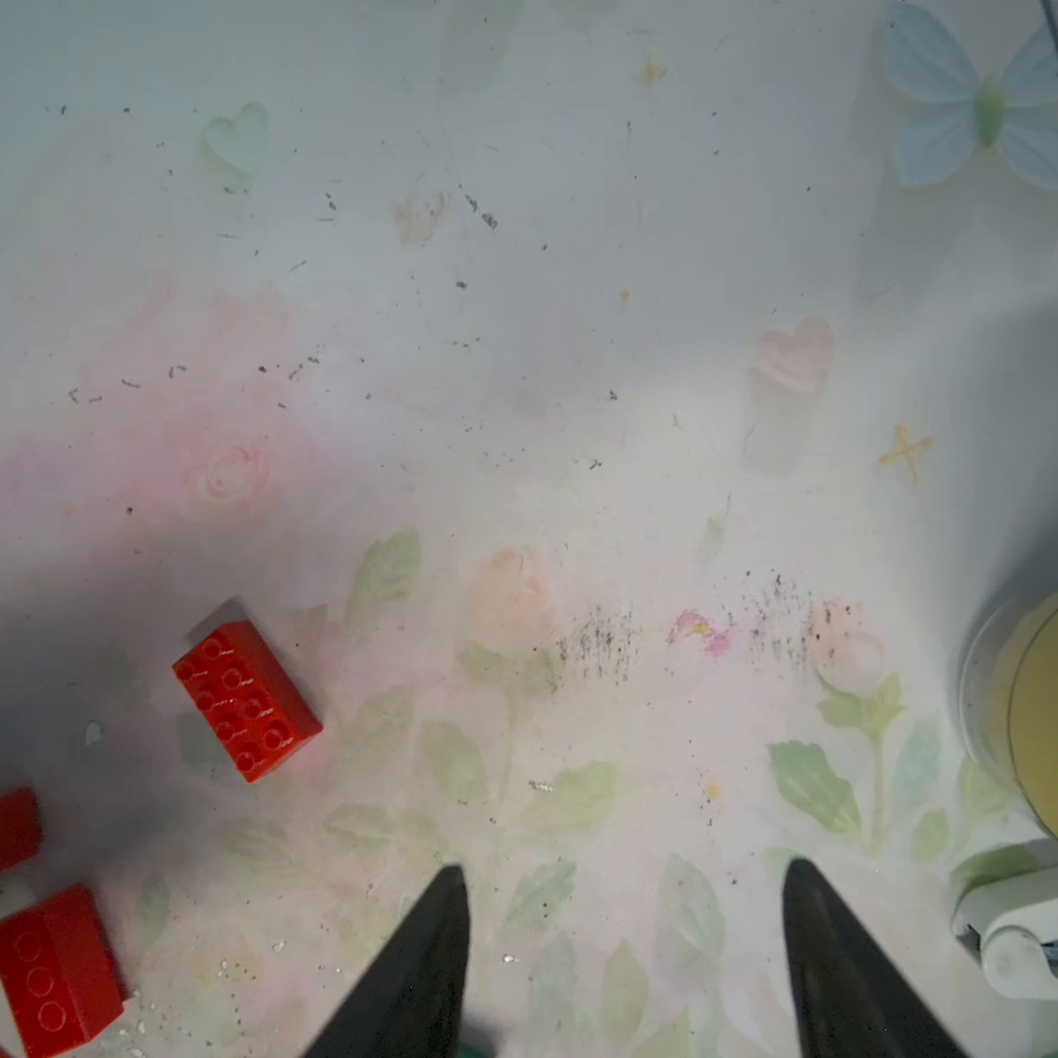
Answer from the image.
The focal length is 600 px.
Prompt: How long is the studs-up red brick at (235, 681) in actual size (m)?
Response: 0.065 m

